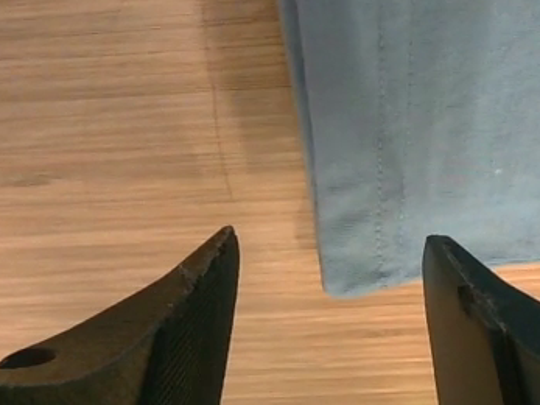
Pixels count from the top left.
**Question:** What distance is the spot at (17,66) from the camera at?
**Answer:** 0.141 meters

**Question:** Guess how far the spot at (103,201) is from the lens.
**Answer:** 0.176 meters

**Question:** What's the distance between the spot at (103,201) and the spot at (106,120)?
**Answer:** 0.032 meters

